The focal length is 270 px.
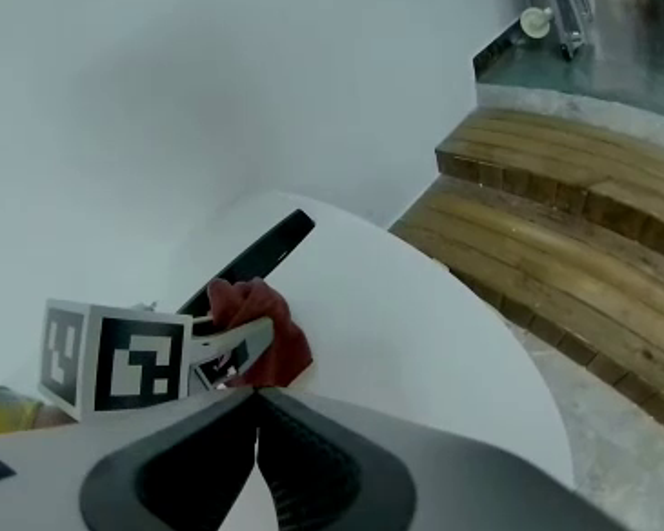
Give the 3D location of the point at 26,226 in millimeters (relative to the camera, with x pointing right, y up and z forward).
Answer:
(-533, 65, 294)

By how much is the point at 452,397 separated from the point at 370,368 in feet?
0.279

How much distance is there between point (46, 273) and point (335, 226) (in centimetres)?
55.4

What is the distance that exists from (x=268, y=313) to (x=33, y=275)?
49.9 centimetres

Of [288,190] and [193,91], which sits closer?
[193,91]

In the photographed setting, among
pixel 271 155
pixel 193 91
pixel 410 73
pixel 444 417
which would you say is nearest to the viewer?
pixel 444 417

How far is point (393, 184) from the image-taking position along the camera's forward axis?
85.4 cm

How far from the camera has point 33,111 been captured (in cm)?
23.5

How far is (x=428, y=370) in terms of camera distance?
10.75 inches

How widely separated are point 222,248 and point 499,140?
936mm

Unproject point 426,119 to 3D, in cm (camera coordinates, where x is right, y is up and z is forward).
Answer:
(32.1, 45.9, 83.0)

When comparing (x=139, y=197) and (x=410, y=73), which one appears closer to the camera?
(x=139, y=197)

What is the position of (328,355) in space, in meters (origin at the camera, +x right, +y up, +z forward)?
(-0.002, -0.100, 0.303)

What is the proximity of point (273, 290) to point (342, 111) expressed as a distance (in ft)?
1.743

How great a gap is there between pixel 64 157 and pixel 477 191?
1088mm

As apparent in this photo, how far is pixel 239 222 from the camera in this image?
446 mm

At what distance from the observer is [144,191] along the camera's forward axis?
421 mm

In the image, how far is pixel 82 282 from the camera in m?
0.405

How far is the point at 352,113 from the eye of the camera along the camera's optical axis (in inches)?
25.45

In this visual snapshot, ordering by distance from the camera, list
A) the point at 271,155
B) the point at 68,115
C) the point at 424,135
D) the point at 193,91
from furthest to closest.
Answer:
1. the point at 424,135
2. the point at 271,155
3. the point at 193,91
4. the point at 68,115

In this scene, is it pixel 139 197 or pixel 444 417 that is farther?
pixel 139 197

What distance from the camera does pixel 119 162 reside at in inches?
14.54

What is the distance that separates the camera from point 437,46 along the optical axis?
735 millimetres
